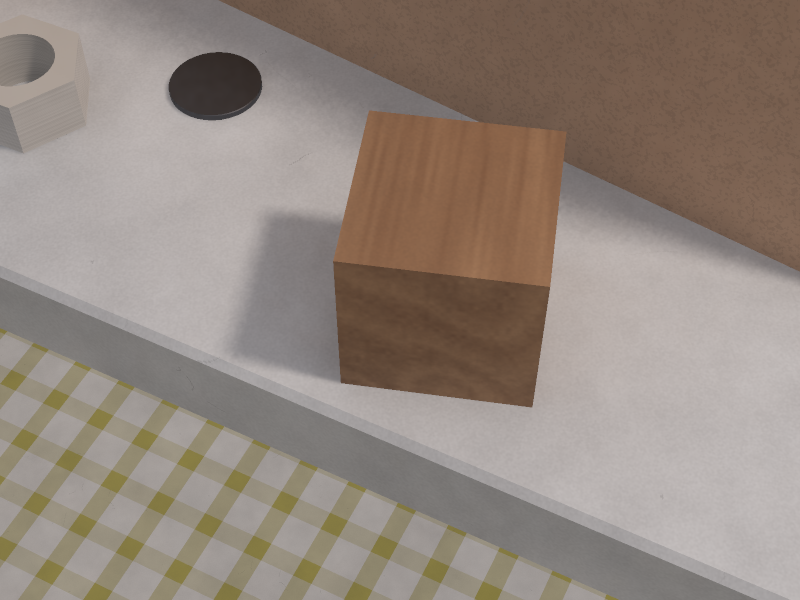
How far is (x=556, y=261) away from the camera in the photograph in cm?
32.7

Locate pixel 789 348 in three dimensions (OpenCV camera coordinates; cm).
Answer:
(9.3, 1.2, 31.1)

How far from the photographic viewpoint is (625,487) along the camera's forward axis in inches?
11.33

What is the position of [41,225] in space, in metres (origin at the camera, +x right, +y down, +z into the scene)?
(-0.092, -0.019, 0.335)

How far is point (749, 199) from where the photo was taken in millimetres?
319

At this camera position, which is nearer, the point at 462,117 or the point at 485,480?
the point at 485,480

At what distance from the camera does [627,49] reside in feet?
1.013

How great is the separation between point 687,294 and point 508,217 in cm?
6.7

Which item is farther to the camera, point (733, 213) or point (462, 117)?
point (462, 117)

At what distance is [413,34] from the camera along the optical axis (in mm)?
349

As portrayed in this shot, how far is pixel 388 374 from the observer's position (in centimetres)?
29.9

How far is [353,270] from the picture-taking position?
271 millimetres

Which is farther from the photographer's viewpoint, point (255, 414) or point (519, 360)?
point (255, 414)

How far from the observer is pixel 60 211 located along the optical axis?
0.338 metres

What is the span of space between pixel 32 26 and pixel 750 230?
199 millimetres

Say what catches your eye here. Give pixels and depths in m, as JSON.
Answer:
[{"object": "block", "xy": [448, 257], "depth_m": 0.270}]

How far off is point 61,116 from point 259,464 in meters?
1.061

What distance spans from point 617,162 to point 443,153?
0.221 ft
